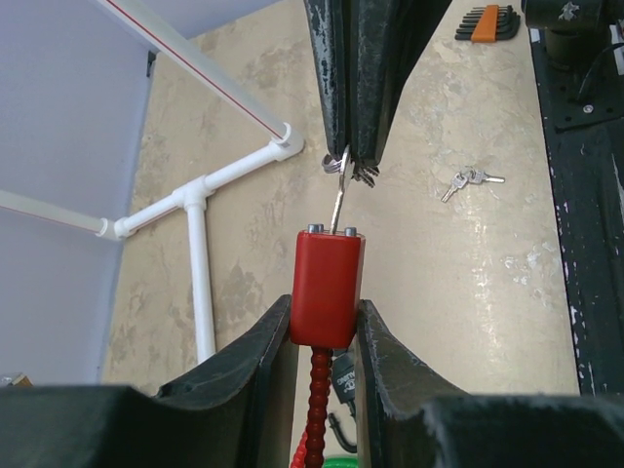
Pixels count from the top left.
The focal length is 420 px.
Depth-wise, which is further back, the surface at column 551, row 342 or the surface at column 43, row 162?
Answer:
surface at column 43, row 162
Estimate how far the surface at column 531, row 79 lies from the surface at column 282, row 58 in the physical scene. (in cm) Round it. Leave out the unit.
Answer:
41
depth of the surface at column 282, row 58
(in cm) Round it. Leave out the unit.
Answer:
72
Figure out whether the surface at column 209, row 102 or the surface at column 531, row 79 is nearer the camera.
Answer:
surface at column 531, row 79
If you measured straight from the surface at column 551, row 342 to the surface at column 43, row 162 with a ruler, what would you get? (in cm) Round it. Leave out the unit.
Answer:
78
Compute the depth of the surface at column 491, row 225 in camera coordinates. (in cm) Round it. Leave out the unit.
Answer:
46
